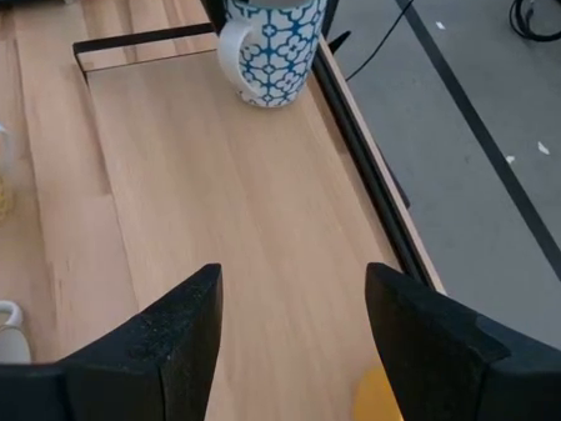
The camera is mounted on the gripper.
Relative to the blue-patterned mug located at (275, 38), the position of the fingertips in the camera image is lower.
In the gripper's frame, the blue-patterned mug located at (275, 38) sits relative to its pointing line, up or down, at 7 cm up.
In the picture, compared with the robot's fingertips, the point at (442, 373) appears lower.
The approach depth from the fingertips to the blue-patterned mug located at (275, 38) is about 22 cm.
